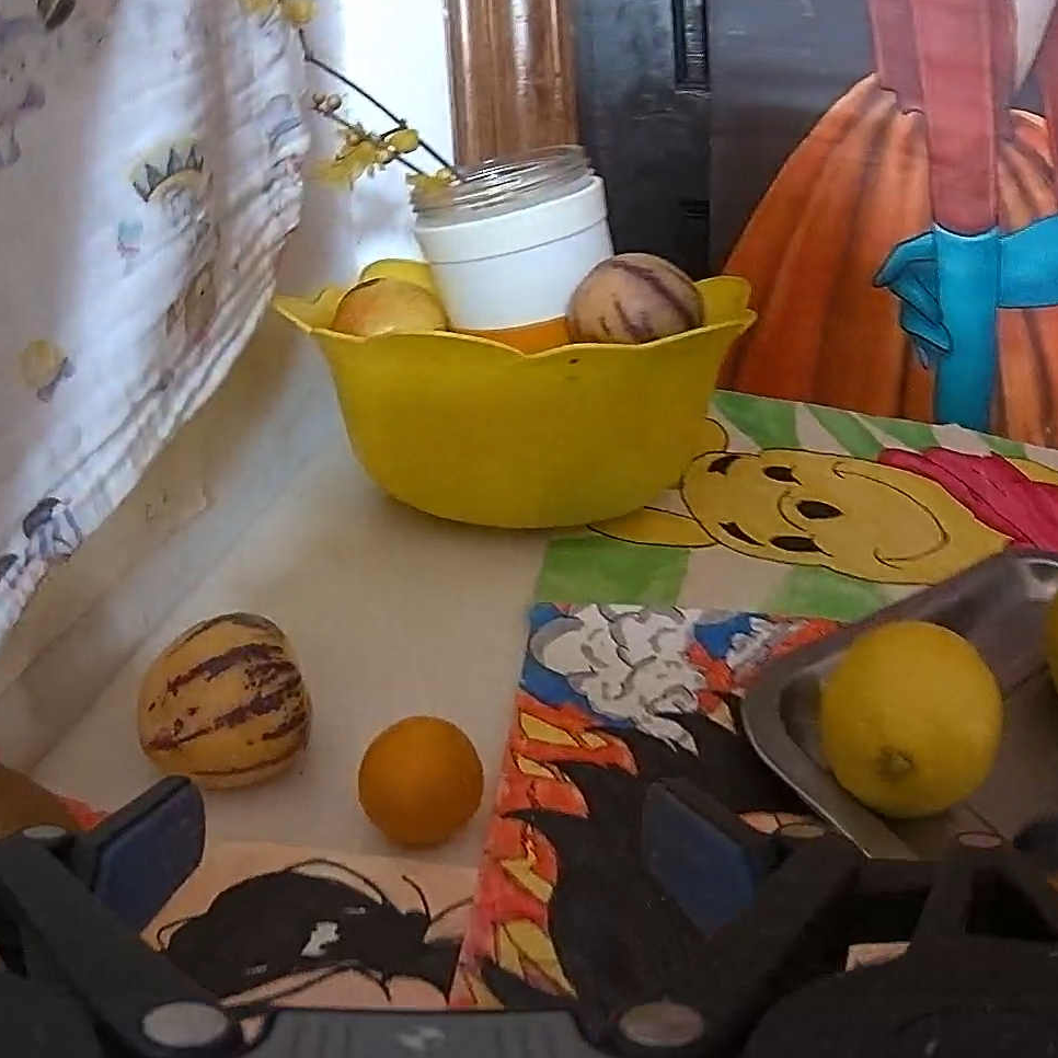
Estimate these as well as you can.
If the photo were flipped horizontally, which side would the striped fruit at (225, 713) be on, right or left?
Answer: right
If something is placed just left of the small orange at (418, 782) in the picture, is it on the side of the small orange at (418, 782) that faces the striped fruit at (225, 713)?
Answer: yes
